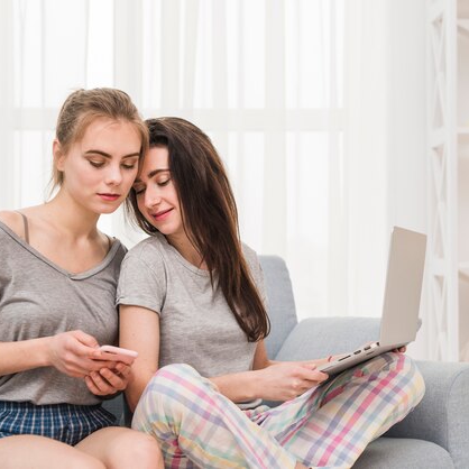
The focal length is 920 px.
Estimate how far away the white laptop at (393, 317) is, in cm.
168.8
